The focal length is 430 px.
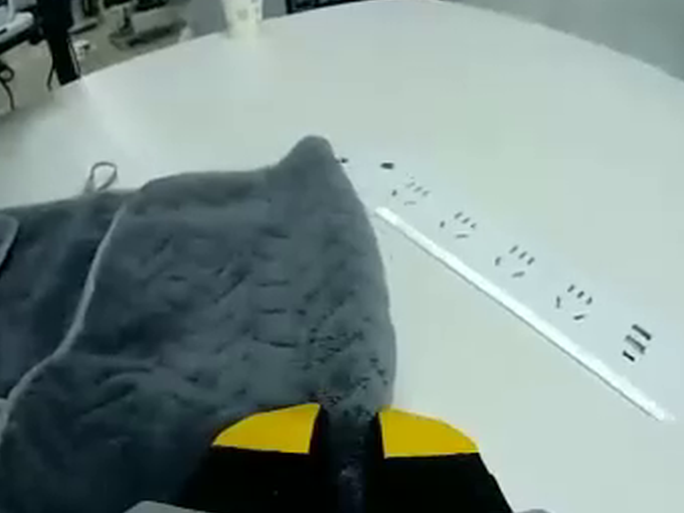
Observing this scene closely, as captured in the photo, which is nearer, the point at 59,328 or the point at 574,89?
the point at 59,328

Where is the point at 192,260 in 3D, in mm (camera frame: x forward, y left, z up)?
(201, 74, -3)

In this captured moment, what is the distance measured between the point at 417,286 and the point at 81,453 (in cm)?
17.6

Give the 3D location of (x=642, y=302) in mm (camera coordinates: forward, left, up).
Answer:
(199, -171, -31)

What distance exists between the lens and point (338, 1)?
1.997 m

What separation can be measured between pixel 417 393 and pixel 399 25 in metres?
0.621

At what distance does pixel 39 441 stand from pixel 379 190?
0.800 feet

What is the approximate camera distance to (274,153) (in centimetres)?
32.1

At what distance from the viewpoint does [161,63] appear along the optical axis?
0.533 m

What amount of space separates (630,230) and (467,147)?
143 mm

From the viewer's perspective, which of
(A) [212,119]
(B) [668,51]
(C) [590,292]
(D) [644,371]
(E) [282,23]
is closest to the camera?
(D) [644,371]

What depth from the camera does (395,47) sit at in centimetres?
52.1

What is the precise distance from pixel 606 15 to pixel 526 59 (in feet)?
6.350

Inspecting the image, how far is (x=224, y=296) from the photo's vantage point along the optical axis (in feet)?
0.605

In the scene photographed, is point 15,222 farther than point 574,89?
No

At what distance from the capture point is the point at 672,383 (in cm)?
16.0

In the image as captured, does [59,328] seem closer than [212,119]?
Yes

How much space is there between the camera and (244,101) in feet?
1.318

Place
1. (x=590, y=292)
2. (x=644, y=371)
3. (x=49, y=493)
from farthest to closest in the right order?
1. (x=590, y=292)
2. (x=644, y=371)
3. (x=49, y=493)

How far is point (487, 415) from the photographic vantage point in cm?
16.5

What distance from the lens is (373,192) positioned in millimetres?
280

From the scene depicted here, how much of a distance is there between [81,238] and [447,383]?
0.220 meters

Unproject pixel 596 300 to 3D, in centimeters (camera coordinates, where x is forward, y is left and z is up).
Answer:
(20.4, -13.9, -2.7)
